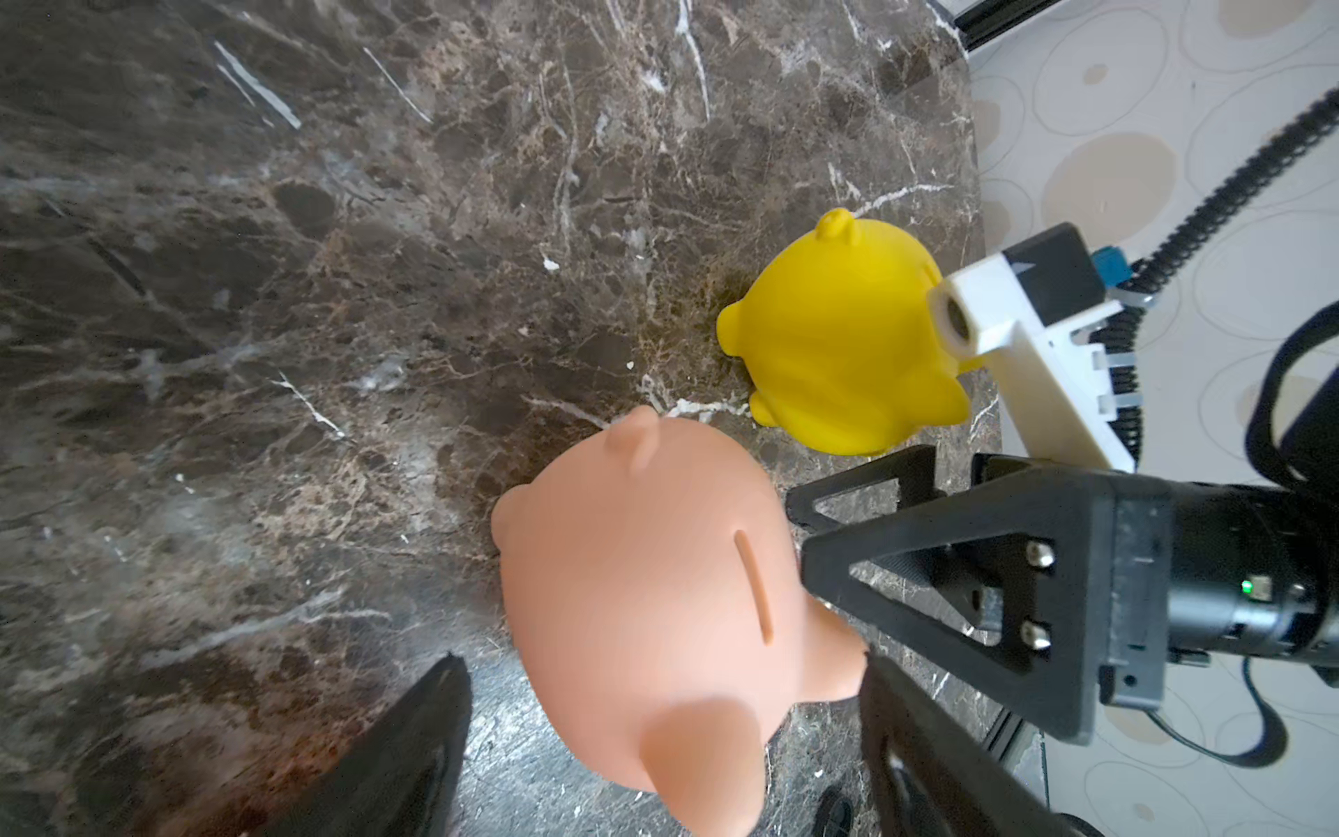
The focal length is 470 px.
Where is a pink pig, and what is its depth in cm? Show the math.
Location: (671, 632)
Edge pixels: (543, 706), (796, 561)
Size in the image = sqrt((796 - 543)**2 + (706 - 561)**2) = 292 px
Real size ~ 8.3 cm
Depth = focal length * real size / size in the image = 470 * 8.3 / 292 = 13.4 cm
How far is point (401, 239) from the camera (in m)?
0.172
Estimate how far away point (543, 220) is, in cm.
20.6
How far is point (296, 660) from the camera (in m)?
0.150
